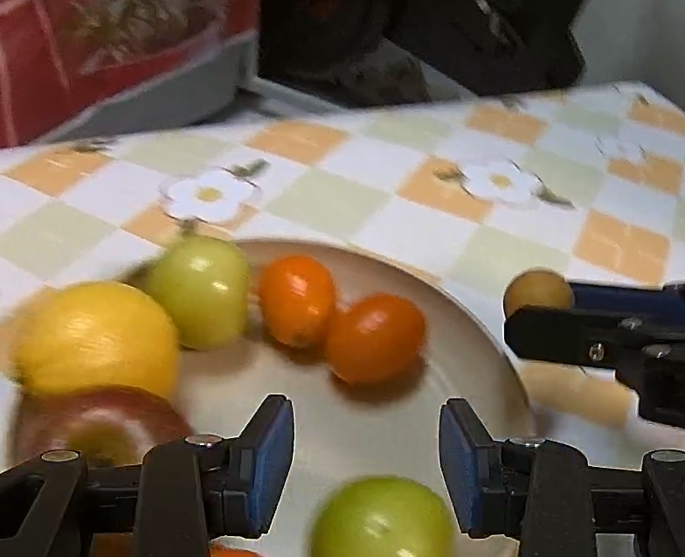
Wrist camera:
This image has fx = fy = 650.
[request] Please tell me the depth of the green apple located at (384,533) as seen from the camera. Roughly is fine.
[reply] About 7 inches.
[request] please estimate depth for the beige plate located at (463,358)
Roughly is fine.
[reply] About 11 inches.
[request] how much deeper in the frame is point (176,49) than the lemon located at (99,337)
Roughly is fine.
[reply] About 35 inches.
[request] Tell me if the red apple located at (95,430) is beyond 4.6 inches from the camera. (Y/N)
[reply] Y.
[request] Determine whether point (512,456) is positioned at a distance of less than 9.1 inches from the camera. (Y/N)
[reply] Y.
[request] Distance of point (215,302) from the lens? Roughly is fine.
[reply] About 10 inches.
